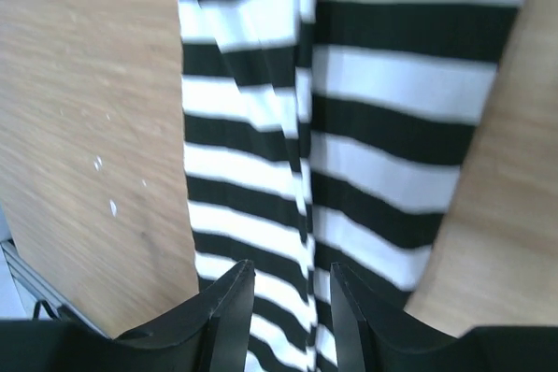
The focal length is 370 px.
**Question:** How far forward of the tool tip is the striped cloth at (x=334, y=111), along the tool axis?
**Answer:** 0.059 m

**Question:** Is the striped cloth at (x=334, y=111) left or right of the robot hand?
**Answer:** right

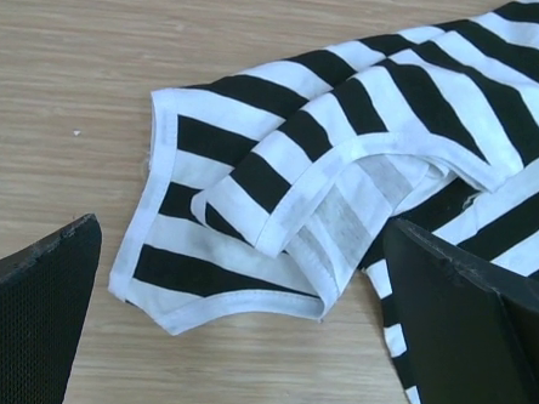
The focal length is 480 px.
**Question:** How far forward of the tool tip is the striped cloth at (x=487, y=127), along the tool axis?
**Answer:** 0.112 m

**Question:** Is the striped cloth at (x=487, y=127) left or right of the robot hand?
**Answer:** right

